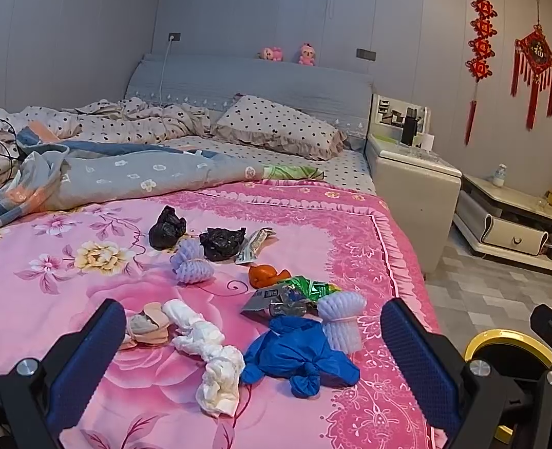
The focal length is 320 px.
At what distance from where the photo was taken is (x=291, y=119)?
75.08 inches

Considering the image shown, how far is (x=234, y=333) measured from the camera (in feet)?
1.219

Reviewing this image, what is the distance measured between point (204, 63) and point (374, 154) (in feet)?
5.359

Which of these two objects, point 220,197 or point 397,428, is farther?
point 220,197

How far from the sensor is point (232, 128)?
1.856 metres

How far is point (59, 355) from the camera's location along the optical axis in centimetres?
6.9

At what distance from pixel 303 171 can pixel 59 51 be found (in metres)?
1.820

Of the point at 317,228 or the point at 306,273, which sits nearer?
the point at 306,273

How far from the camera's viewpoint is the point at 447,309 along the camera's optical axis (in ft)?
4.369

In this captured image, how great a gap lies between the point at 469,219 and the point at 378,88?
126.1 centimetres

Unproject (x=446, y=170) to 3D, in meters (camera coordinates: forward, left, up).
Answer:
(1.375, -0.845, 0.253)

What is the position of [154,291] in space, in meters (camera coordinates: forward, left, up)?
(0.425, 0.174, -0.098)

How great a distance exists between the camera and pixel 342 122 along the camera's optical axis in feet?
6.882

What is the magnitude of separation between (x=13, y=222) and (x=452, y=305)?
172.4 centimetres

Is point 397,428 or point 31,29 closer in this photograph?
point 397,428

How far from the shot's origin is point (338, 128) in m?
2.096

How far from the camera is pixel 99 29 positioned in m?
1.775

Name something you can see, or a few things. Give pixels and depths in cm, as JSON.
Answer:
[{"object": "blue crumpled bag", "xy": [297, 357], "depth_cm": 30.3}, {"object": "white wad", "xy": [209, 357], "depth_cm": 29.3}, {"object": "orange peel", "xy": [266, 275], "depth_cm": 48.8}, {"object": "grey quilt", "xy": [109, 180], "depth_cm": 76.5}, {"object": "pink bedspread", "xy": [12, 319], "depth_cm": 27.8}, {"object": "green wrapper", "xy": [307, 288], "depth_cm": 43.2}]
